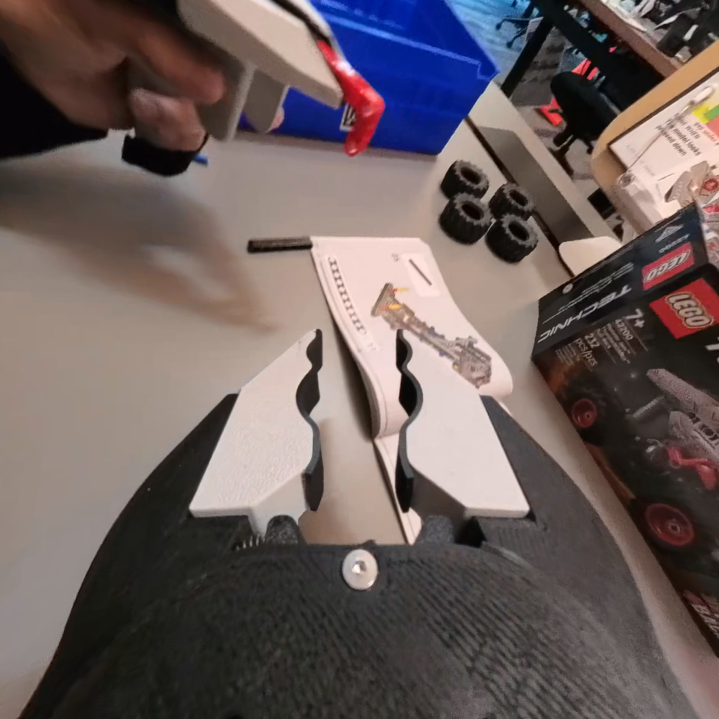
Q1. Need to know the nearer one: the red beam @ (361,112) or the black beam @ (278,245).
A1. the red beam

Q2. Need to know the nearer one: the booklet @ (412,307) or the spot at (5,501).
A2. the spot at (5,501)

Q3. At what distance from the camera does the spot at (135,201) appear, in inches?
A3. 9.3 in

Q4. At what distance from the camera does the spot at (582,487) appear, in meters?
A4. 0.258 m

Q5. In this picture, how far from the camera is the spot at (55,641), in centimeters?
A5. 13.3 cm

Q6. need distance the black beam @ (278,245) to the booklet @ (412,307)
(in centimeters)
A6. 13.0 cm

